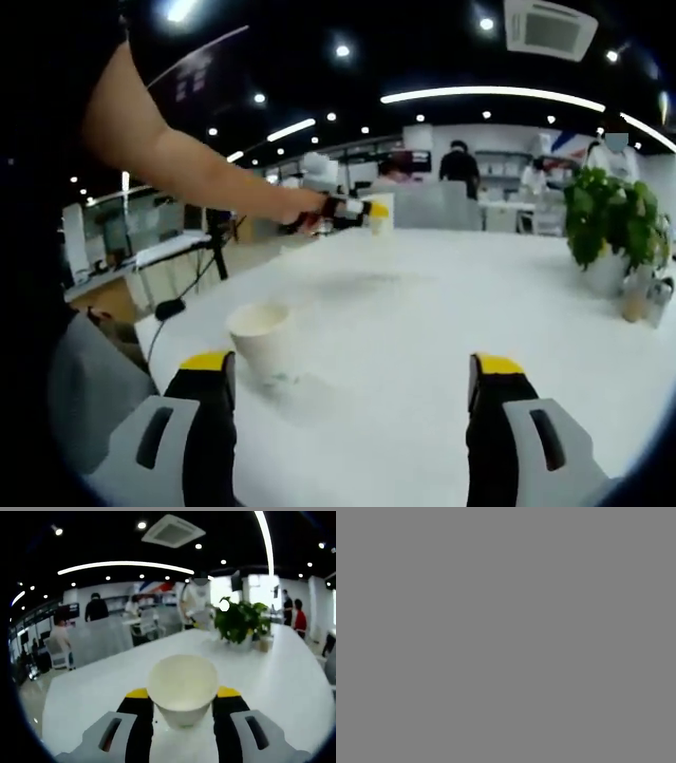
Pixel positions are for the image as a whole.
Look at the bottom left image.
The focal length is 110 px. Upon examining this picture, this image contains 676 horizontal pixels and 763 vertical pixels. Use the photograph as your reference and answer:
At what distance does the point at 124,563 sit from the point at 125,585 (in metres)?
1.851

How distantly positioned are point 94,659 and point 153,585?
521.1 cm

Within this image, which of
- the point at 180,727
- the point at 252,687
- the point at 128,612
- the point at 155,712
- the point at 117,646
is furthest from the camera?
the point at 128,612

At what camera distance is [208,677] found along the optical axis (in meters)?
0.088

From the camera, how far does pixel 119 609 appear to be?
4.096 m

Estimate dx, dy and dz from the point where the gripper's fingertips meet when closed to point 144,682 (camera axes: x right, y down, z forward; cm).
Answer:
(-13.2, 11.2, 27.6)

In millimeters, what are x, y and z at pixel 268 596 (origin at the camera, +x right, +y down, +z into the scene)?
(3900, -1914, 3440)

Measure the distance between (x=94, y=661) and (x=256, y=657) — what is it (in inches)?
38.11

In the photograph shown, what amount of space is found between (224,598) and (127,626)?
2338mm

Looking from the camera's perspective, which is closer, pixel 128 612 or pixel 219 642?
pixel 219 642

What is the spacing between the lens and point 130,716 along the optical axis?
59mm

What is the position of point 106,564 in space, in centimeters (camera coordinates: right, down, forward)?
(-197.7, -205.7, 204.6)

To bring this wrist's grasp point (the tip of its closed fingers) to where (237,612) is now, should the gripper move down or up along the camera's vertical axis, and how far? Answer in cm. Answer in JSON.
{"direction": "up", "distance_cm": 17.8}

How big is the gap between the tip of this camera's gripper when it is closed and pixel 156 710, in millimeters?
214

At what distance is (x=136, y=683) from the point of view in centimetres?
39.0

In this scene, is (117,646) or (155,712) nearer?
(155,712)

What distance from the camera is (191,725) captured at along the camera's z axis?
0.092 metres

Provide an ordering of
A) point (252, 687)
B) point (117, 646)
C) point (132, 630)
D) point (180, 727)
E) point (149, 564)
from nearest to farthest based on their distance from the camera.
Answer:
1. point (180, 727)
2. point (252, 687)
3. point (117, 646)
4. point (132, 630)
5. point (149, 564)

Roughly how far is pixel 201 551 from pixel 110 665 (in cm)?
412.0

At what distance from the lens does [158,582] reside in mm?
5017

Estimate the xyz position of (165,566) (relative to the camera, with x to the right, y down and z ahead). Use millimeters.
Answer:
(-482, -2600, 3344)

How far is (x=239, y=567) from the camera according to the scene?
132.99 inches

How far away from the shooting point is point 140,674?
17.79 inches

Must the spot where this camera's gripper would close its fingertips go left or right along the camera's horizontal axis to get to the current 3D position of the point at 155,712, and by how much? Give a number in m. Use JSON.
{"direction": "left", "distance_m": 0.063}

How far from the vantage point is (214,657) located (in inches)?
21.42

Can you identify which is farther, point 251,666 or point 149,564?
point 149,564

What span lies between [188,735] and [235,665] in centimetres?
36.8
